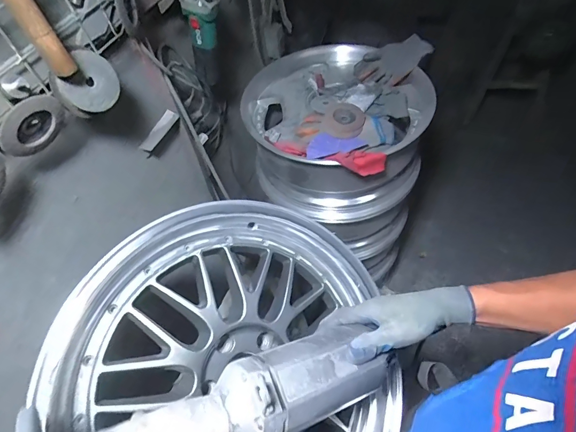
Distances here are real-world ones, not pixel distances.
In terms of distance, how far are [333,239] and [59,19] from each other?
1.759 feet

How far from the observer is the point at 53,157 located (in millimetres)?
592

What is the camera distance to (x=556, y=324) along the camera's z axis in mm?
399

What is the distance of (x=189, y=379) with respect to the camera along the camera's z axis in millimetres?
511

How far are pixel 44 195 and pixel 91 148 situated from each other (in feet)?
0.379

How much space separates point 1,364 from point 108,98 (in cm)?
45.8

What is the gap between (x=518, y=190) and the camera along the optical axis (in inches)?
68.66

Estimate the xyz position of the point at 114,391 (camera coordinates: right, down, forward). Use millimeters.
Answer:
(-228, 232, 480)

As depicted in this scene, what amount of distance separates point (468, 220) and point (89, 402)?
170.7cm

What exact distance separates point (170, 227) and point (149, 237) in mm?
32

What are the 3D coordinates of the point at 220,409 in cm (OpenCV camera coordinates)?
(-6.9, 20.1, 37.4)

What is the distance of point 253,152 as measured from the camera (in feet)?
3.977

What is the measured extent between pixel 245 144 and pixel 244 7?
398 millimetres

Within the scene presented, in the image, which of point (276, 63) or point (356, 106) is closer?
point (356, 106)

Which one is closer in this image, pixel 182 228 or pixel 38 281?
pixel 182 228

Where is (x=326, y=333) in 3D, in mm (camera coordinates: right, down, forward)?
(50, 151, 452)

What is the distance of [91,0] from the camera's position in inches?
21.96

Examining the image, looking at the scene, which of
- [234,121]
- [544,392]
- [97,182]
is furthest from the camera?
[234,121]

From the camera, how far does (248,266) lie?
2.562 ft

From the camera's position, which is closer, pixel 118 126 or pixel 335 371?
pixel 335 371

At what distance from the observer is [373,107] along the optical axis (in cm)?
87.3

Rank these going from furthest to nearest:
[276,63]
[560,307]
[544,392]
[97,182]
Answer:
[276,63] > [97,182] > [560,307] > [544,392]

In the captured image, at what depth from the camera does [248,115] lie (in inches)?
36.45
